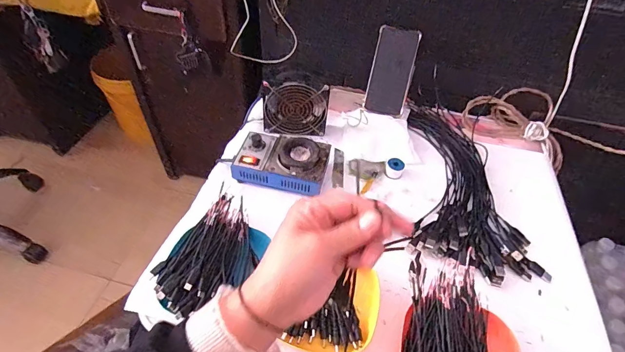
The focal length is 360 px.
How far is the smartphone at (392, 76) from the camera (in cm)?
69.3
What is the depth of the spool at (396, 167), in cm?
62.9
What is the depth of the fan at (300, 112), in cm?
65.3
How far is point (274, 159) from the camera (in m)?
0.567
